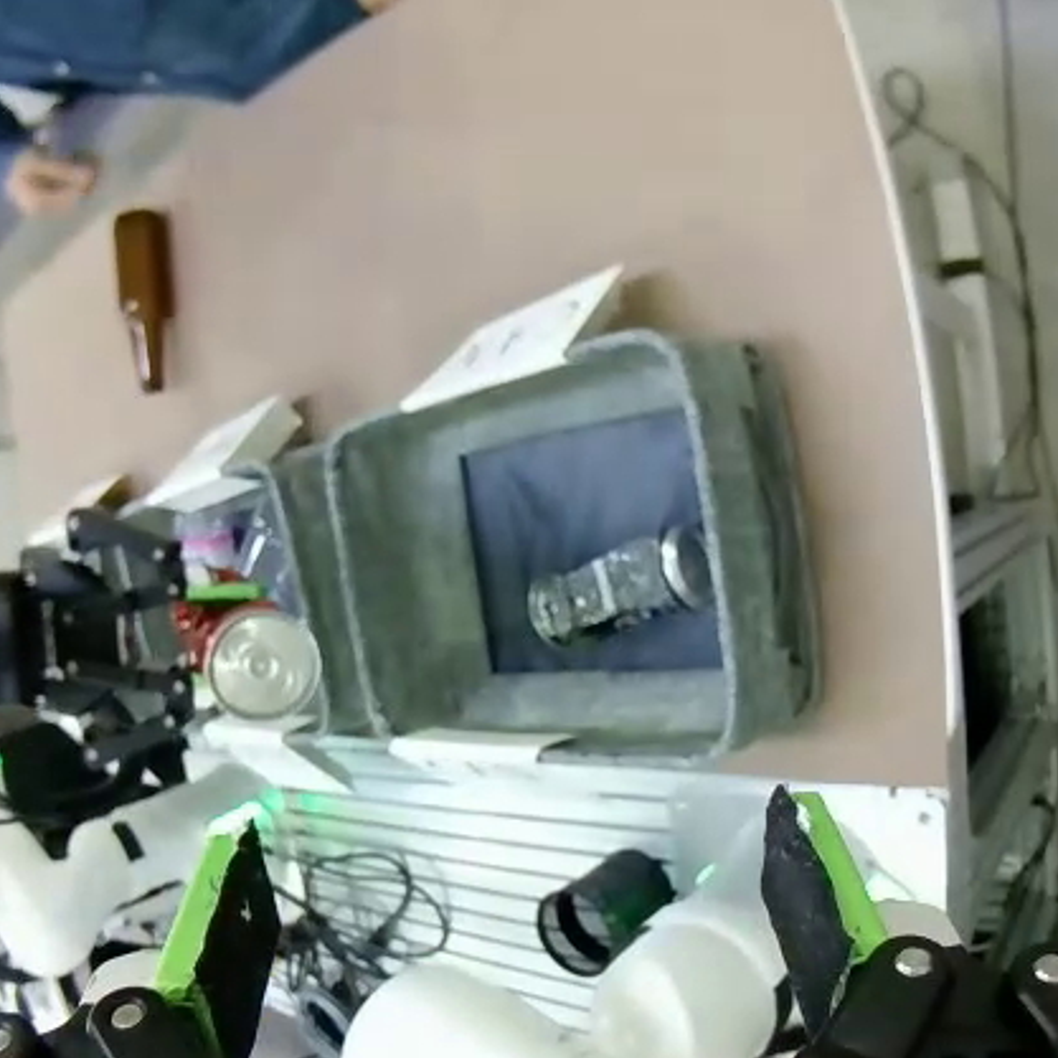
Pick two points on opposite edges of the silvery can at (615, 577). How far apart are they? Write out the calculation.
Physical span ≈ 4.7 cm
Edge pixels: (609, 551), (627, 625)
Span in pixels = √((627 − 609)² + (625 − 551)²) = 76 px
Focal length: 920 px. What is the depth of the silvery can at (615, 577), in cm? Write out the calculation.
Distance from the camera = focal length × physical span / span in pixels = 920 × 4.7 / 76 = 56.9 cm
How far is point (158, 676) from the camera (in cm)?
44.3
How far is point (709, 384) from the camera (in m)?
0.44
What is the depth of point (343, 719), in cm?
69.9
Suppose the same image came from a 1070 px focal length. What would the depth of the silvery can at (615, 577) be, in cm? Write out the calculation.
Distance from the camera = focal length × physical span / span in pixels = 1070 × 4.7 / 76 = 66.2 cm
